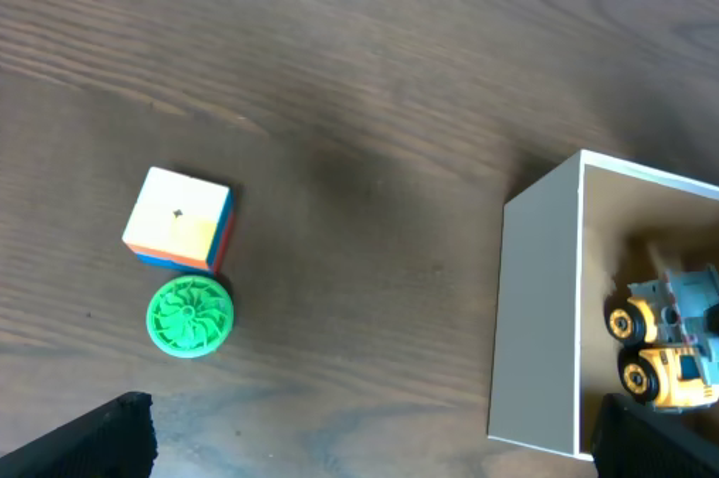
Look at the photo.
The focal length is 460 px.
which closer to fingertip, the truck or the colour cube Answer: the colour cube
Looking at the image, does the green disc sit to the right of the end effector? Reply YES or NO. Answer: NO
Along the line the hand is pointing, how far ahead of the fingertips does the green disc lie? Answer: 0.167 m
